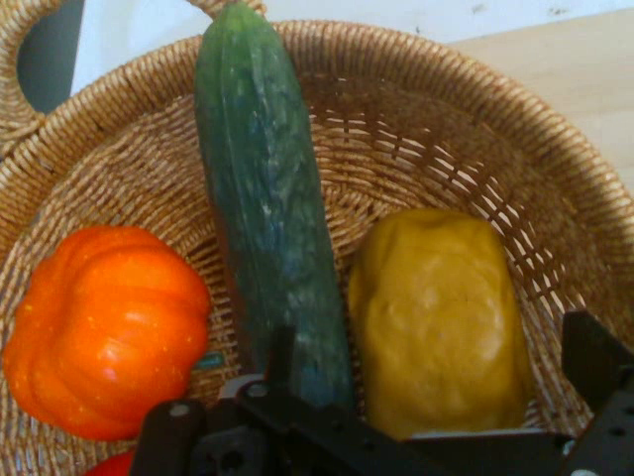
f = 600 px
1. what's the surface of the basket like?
it has a woven, rope-like texture with small gaps in places.
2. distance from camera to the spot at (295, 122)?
The scene depth at the spot at (295, 122) is 187 mm.
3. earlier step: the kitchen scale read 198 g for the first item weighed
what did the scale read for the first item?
198 g
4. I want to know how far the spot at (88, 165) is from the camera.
By my estimate, the spot at (88, 165) is 239 mm from the camera.
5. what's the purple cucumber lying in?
the cucumber is actually green, and it's lying in a basket.
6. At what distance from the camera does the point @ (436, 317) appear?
The z-distance from the camera to the point @ (436, 317) is 192 mm.
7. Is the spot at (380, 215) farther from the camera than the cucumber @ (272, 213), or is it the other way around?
From the camera's viewpoint, the farther of the spot at (380, 215) and the cucumber @ (272, 213) is the spot at (380, 215).
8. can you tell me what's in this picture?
a round woven basket holding a long green cucumber, a lumpy orange pumpkin-like item and a blocky mustard-yellow item, with dark gripper parts at the bottom edge.
